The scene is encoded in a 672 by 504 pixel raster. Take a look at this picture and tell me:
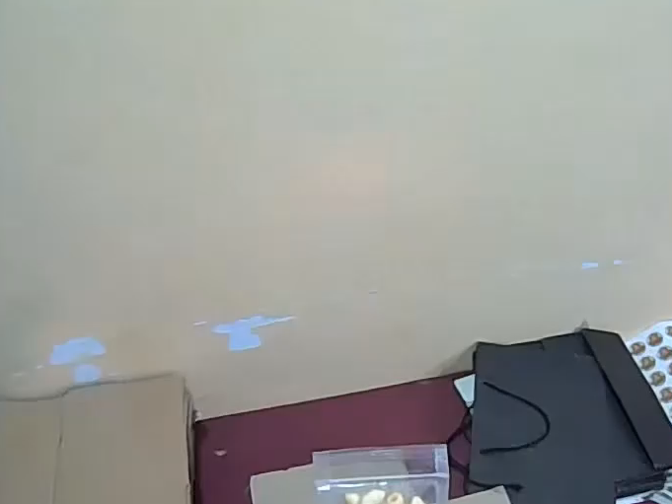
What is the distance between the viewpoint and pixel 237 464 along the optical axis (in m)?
0.875

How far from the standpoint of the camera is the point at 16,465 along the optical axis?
2.343 feet

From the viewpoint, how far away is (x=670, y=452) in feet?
2.531

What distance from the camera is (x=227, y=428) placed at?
91.6cm

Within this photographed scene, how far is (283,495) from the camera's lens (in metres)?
0.699

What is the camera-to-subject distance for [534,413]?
824mm

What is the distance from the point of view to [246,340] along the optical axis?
0.867 meters
